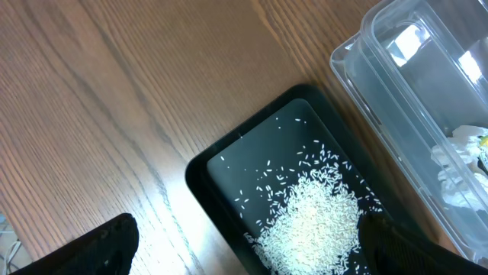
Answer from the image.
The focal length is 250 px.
The distance from the fingertips to the black tray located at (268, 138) is 23.1cm.
